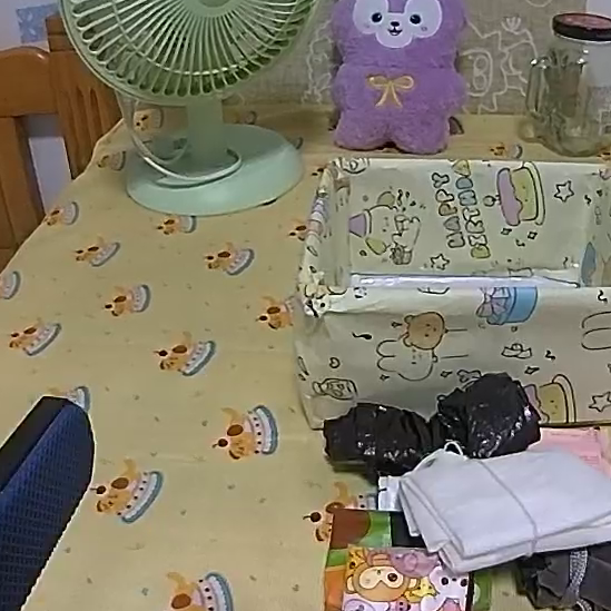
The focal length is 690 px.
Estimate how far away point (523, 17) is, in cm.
75.5
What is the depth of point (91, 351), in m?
0.426
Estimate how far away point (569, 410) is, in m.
0.357
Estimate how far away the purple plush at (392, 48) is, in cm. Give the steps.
Real size ≈ 12.0 cm
Edges: (341, 49), (458, 47)
Size in the image = √((458 − 341)² + (49 − 47)²) = 117 px
Distance from the camera = focal length × real size ÷ size in the image = 690 × 12.0 ÷ 117 = 70.8 cm
